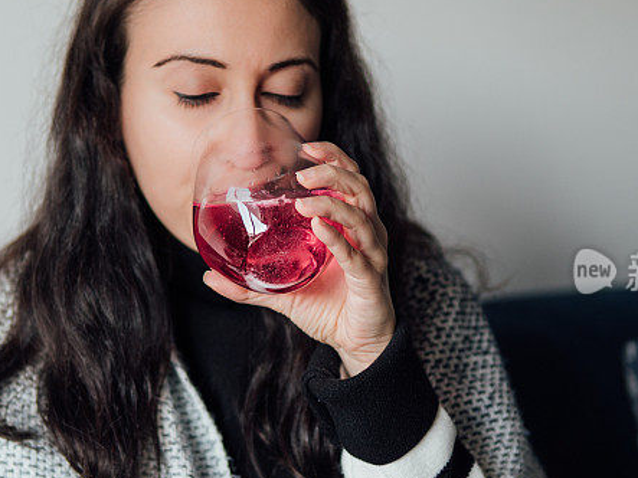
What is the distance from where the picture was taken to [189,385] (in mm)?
1079

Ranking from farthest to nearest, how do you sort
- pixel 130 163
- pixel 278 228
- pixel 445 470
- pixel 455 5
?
pixel 455 5
pixel 130 163
pixel 445 470
pixel 278 228

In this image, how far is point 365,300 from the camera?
2.95ft

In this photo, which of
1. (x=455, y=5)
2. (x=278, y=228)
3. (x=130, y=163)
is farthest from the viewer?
(x=455, y=5)

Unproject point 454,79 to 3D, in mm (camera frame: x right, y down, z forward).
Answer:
(259, -304, 1794)

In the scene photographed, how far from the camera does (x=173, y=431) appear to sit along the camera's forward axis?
105 centimetres

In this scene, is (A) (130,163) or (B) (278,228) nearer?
(B) (278,228)

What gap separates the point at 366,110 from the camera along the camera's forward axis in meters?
1.27

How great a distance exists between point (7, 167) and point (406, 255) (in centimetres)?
69

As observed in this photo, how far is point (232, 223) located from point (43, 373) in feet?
1.30

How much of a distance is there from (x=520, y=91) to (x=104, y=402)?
1.15 meters

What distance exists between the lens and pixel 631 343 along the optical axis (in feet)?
4.83

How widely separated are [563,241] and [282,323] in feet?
3.31

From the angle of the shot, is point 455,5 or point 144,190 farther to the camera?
point 455,5

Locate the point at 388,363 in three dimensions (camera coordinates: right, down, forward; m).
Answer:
(0.07, 0.12, 0.89)

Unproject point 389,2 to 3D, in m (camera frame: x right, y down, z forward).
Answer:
(0.13, -0.44, 1.73)

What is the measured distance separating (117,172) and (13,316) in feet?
0.69

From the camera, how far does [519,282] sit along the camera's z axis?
195 centimetres

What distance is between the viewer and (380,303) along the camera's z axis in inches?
35.6

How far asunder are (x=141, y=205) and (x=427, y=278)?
1.26 ft

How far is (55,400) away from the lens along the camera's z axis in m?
1.03

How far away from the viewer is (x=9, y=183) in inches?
59.6

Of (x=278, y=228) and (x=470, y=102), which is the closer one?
(x=278, y=228)
